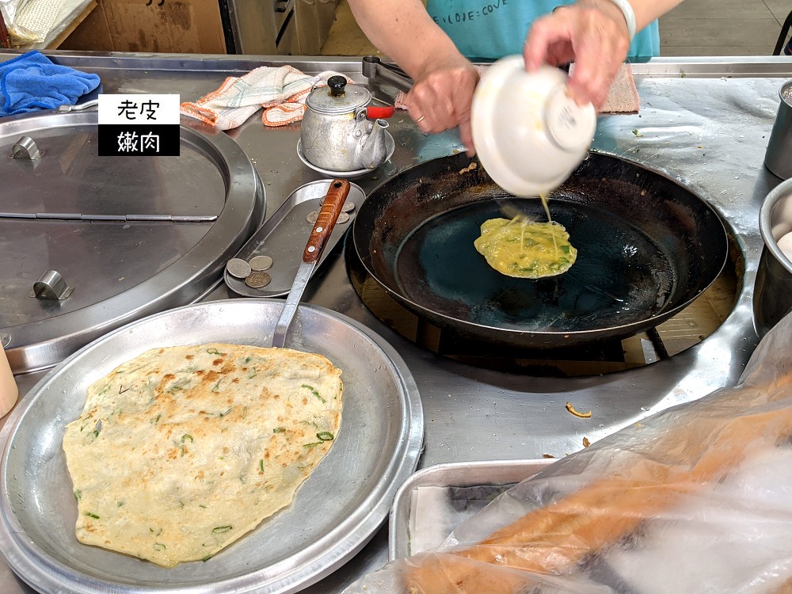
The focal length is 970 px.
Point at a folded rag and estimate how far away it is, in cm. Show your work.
Pixel: (614, 97)
Edges: (397, 93), (637, 93)
Size in pixels = 637 - 397 = 240 px
Physical size ~ 30.5 cm
Distance = focal length * physical size / size in pixels = 970 * 30.5 / 240 = 123.3 cm
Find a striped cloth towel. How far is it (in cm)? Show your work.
Pixel: (257, 96)
Edges: (184, 113), (337, 74)
Size in pixels = sqrt((337 - 184)**2 + (113 - 74)**2) = 158 px
Physical size ~ 20.4 cm
Distance = focal length * physical size / size in pixels = 970 * 20.4 / 158 = 125.2 cm
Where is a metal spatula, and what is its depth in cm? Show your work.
Pixel: (312, 255)
Edges: (274, 345), (342, 180)
Size in pixels = sqrt((342 - 274)**2 + (345 - 180)**2) = 178 px
Physical size ~ 17.3 cm
Distance = focal length * physical size / size in pixels = 970 * 17.3 / 178 = 94.3 cm
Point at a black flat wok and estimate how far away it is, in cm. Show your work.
Pixel: (552, 312)
Edges: (356, 245), (726, 255)
Size in pixels = sqrt((726 - 356)**2 + (255 - 245)**2) = 370 px
Physical size ~ 37.8 cm
Distance = focal length * physical size / size in pixels = 970 * 37.8 / 370 = 99.1 cm
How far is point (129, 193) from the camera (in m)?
1.130
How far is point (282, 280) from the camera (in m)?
0.964
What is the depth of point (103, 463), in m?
0.807
